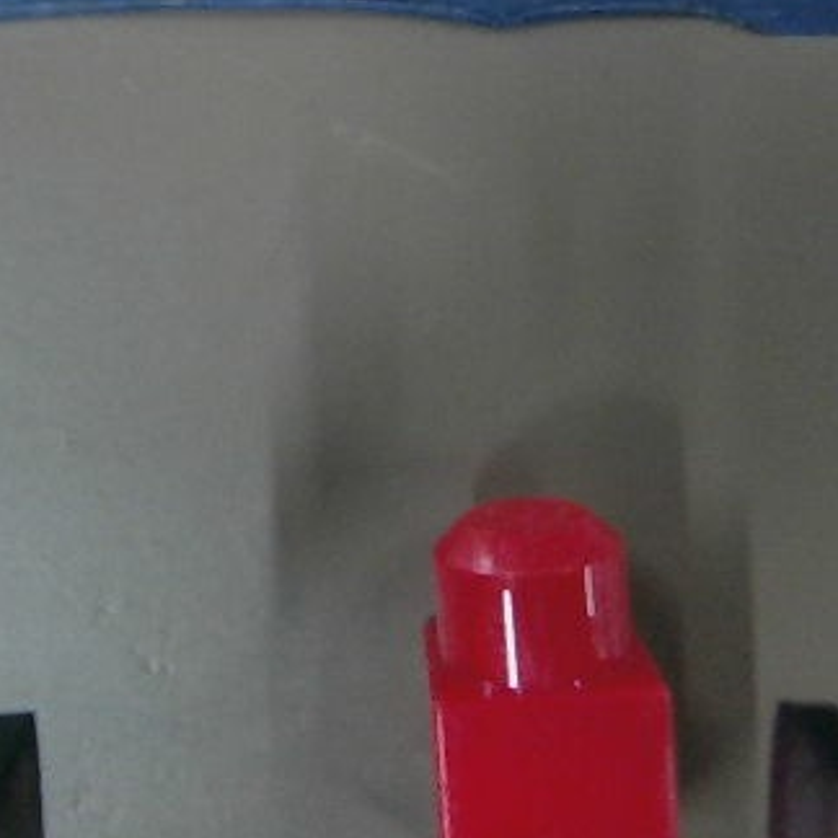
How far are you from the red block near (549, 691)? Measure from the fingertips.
Something like 0.8 inches.
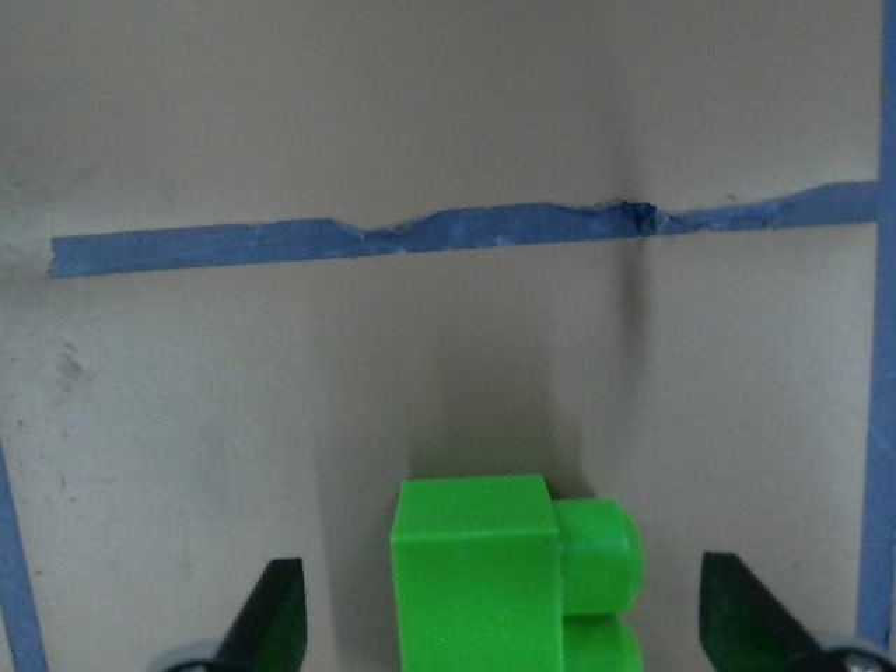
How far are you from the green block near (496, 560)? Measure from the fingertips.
Something like 0.7 inches.
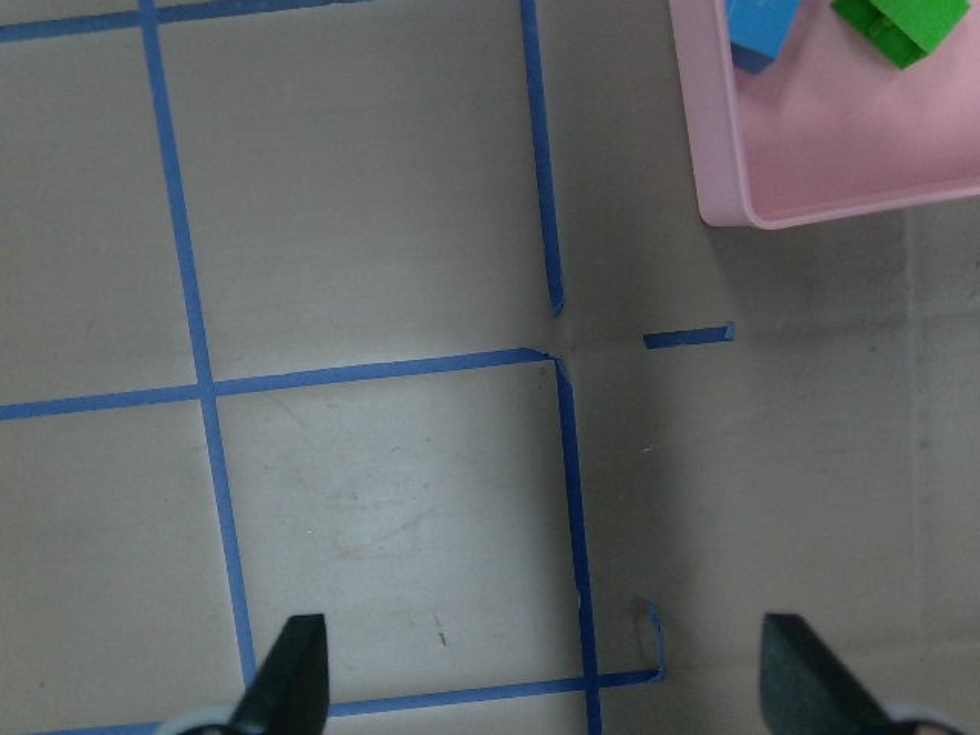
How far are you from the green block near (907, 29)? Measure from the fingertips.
Something like 17.1 inches.
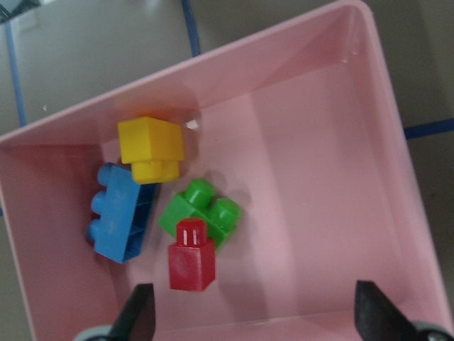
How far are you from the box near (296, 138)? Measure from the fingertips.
Something like 7.1 inches.
